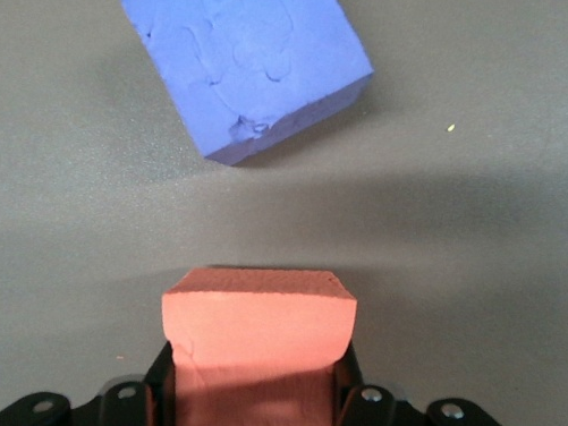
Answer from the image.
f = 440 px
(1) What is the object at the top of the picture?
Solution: It is a blue block with a dented, uneven surface.
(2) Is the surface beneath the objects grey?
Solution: Yes, the surface beneath the objects is grey.
(3) Is the surface at (56, 295) further away from the camera than the surface at (291, 79)?
Solution: Yep.
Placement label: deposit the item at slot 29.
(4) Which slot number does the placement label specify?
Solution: The placement label specifies slot 29.
(5) Depth reading at the purple-blue cube at (246, 40)?
Solution: Roughly 136 millimetres.
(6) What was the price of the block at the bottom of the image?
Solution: The photo does not show its price.
